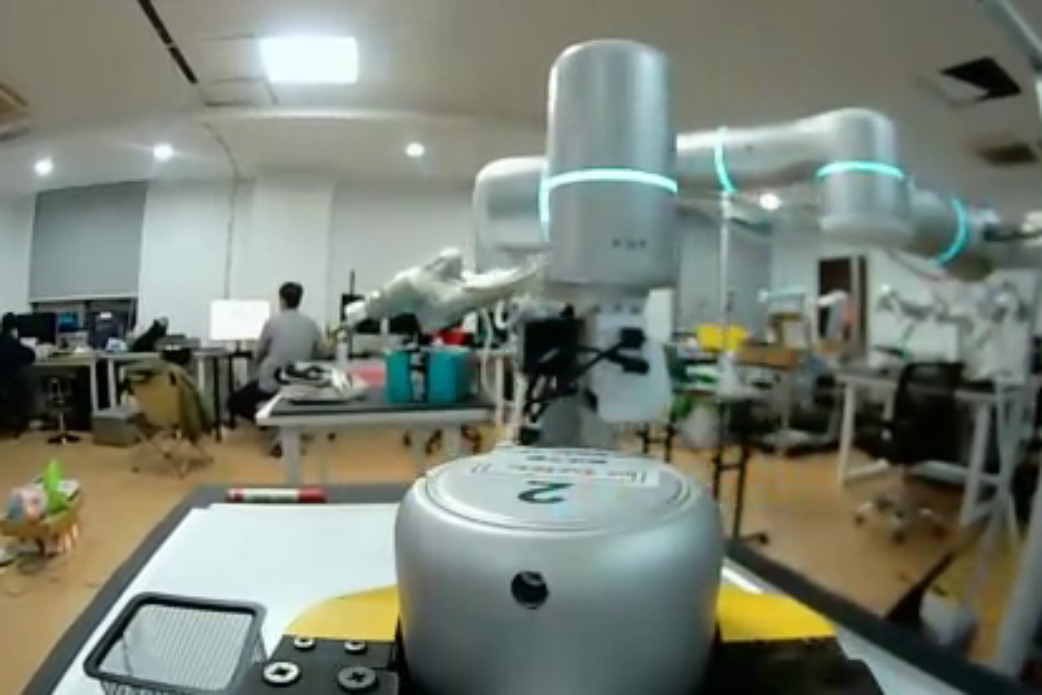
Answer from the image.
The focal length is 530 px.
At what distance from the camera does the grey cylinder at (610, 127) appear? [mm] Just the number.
344

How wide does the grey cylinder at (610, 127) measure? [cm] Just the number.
9.1

